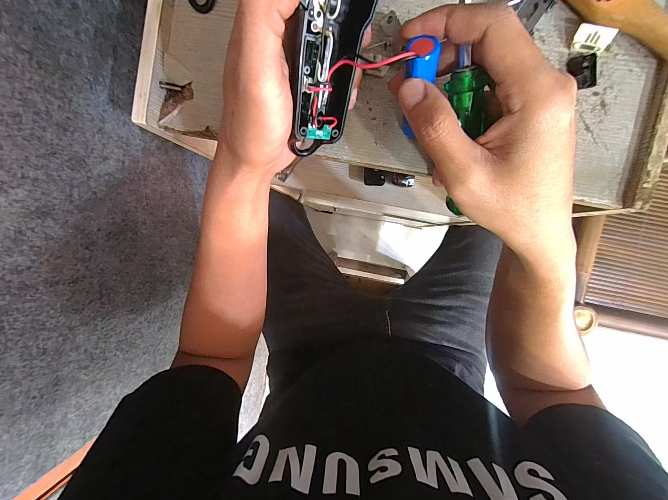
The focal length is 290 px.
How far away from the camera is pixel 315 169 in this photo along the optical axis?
0.494m

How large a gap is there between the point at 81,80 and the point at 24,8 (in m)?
0.057

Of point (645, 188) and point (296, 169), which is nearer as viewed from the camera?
point (645, 188)

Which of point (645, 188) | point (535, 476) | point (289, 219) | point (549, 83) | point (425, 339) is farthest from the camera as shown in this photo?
point (289, 219)

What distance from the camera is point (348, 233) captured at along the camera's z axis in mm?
1092

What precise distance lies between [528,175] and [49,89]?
1.270 ft

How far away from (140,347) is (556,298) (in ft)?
1.699

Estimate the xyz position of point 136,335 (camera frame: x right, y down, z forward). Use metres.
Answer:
(-0.287, 0.124, 0.417)

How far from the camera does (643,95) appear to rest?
204 millimetres

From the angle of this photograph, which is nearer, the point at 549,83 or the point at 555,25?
the point at 549,83

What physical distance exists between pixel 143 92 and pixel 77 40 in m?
0.121

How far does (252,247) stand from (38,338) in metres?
0.240

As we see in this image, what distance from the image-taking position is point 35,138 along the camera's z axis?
0.254 m

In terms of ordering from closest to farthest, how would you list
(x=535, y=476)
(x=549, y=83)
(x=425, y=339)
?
(x=549, y=83)
(x=535, y=476)
(x=425, y=339)

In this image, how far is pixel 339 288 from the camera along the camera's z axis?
0.563m

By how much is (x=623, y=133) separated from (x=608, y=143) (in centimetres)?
1.2

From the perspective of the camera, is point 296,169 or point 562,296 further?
point 296,169

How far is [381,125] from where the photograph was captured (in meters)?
0.224

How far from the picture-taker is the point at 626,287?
0.736 meters

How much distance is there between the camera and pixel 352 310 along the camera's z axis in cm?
51.9

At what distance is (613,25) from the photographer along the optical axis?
0.190 metres

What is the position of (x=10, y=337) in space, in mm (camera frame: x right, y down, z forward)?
(-296, 80, 262)

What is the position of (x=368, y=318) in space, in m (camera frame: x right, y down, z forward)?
(0.061, 0.121, 0.505)
